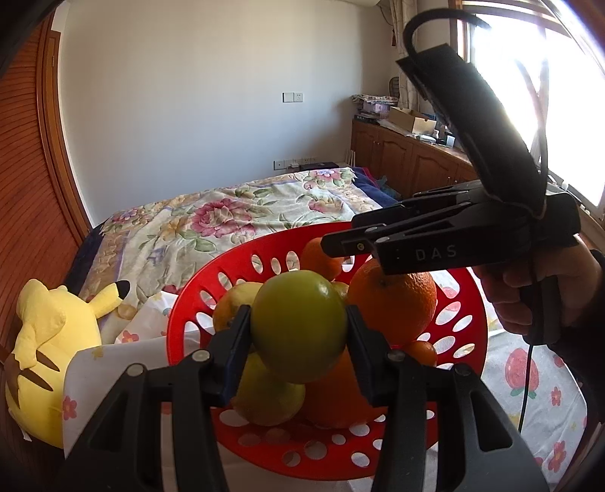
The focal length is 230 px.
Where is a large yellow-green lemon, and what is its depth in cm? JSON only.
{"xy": [299, 315], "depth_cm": 9.3}
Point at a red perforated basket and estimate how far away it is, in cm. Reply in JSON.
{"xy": [295, 448], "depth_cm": 10.7}
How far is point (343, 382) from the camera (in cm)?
13.1
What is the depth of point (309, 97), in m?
1.644
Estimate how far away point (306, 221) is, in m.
0.931
